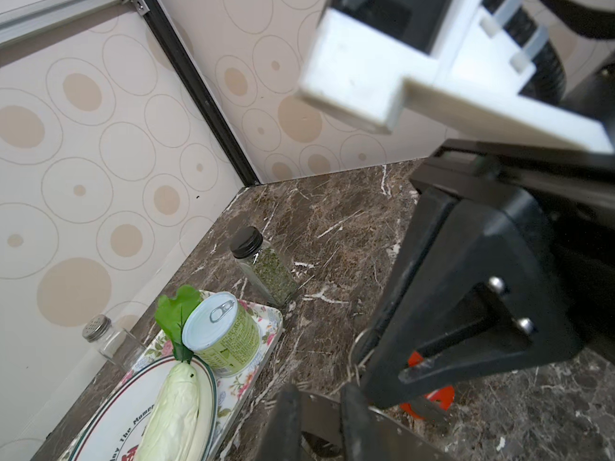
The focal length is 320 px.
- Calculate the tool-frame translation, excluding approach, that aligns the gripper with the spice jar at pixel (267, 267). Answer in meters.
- left by 0.067 meters, down by 0.148 meters
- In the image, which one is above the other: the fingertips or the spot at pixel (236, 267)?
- the spot at pixel (236, 267)
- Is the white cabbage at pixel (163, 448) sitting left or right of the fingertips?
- left
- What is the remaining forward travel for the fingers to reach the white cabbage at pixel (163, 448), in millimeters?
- approx. 115 millimeters
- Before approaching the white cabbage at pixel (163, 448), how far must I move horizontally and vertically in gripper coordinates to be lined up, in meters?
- left by 0.148 meters, down by 0.230 meters
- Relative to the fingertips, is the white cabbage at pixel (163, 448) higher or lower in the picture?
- lower
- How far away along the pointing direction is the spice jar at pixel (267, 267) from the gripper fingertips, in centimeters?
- approx. 27.8 centimeters
